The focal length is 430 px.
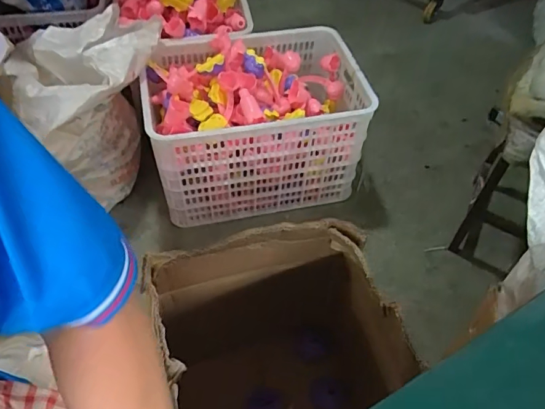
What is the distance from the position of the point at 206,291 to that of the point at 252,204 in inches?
20.72

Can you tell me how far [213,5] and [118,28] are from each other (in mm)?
309

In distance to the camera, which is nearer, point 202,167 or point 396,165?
point 202,167

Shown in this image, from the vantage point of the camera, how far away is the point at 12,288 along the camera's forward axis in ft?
0.771

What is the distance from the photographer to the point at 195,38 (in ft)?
4.248

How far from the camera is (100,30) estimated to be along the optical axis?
3.965 ft

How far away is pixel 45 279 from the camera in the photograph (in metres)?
0.241

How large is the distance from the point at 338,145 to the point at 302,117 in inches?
6.15

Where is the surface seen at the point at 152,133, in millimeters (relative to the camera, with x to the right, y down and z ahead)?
(-291, -173, 1056)

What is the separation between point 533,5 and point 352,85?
1361mm

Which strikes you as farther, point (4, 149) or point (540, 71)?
point (540, 71)

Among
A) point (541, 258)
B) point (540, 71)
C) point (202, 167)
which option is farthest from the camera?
point (202, 167)

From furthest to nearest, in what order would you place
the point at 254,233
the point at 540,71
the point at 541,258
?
the point at 540,71, the point at 254,233, the point at 541,258

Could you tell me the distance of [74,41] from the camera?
1.161 metres

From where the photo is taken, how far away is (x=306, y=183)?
134.3 centimetres

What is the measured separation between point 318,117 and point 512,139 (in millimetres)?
459

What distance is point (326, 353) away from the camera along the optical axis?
1063 millimetres

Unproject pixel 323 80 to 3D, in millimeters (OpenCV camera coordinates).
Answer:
(162, -390, 1375)

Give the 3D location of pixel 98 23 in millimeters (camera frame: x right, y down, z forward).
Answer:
(-493, -512, 1229)

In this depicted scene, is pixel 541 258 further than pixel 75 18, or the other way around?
pixel 75 18

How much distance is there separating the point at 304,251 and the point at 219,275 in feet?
0.562

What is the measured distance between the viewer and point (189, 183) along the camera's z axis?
1.218 metres

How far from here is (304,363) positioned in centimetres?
107.2
